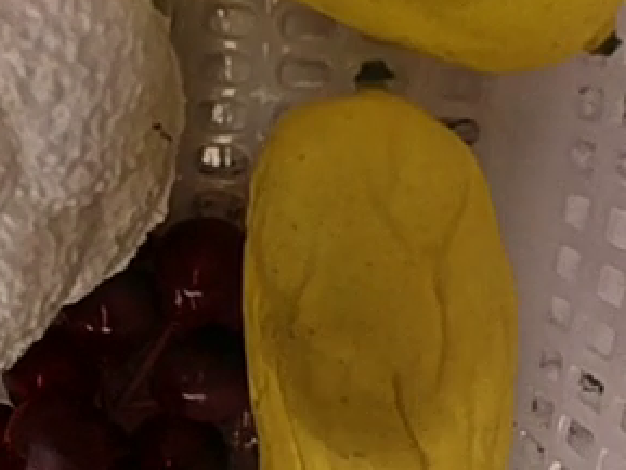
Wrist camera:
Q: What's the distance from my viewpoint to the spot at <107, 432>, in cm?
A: Maybe 13.3 cm.
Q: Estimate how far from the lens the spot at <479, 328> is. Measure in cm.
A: About 11.8 cm.
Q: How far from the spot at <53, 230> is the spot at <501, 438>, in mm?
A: Close to 78 mm.
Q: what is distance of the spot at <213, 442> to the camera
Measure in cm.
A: Depth: 14.5 cm.
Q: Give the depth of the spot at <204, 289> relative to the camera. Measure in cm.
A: Estimated at 13.7 cm.
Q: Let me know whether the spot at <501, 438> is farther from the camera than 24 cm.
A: No
